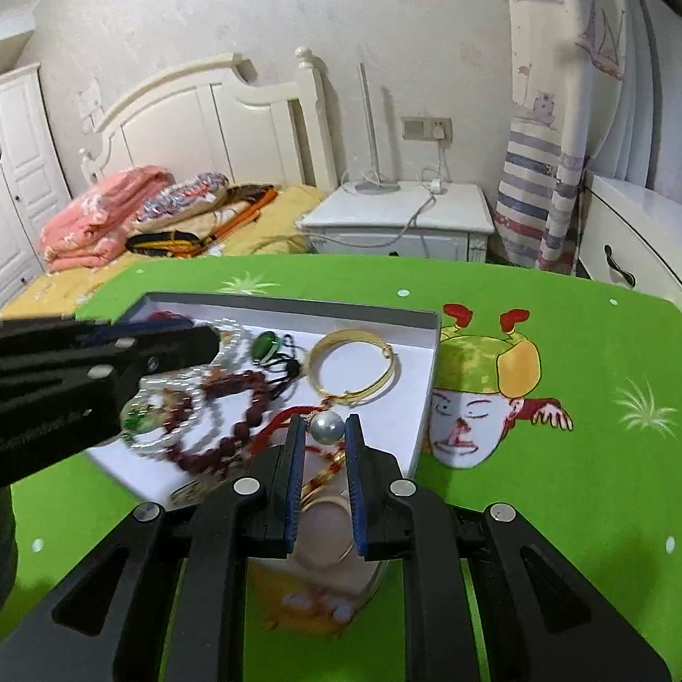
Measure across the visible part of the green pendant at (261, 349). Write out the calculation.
Physical span ≈ 2.7 cm
Endpoints: (252, 359), (276, 334)
Apparent span = √((276 − 252)² + (359 − 334)²) = 35 px
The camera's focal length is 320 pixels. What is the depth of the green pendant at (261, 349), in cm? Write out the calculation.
Distance from the camera = focal length × physical span ÷ apparent span = 320 × 2.7 ÷ 35 = 24.7 cm
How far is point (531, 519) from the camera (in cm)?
12.1
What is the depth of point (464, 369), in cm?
20.2
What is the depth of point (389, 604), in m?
0.109
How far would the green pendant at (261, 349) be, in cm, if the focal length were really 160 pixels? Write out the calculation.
Distance from the camera = focal length × physical span ÷ apparent span = 160 × 2.7 ÷ 35 = 12.3 cm
